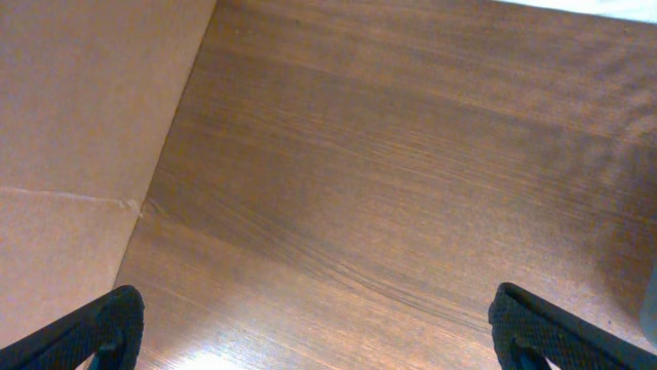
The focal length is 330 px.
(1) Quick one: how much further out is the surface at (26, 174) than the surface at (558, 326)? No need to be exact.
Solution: 274 mm
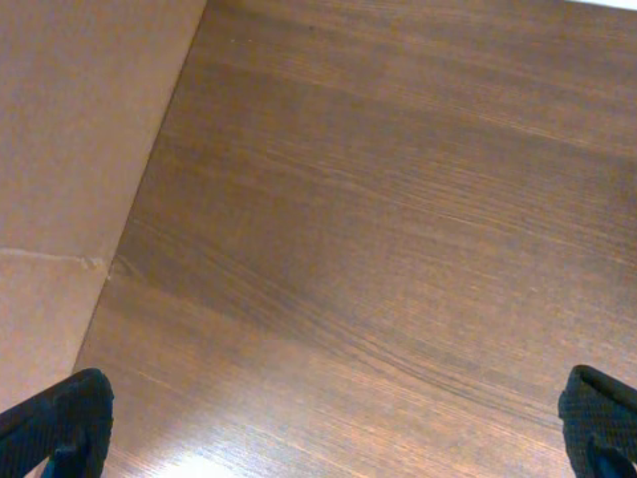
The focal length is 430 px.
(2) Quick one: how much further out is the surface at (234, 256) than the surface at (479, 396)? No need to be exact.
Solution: 94 mm
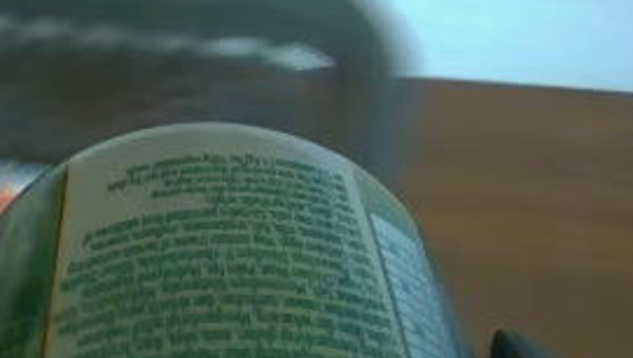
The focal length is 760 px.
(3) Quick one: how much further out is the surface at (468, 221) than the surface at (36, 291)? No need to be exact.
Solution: 507 mm
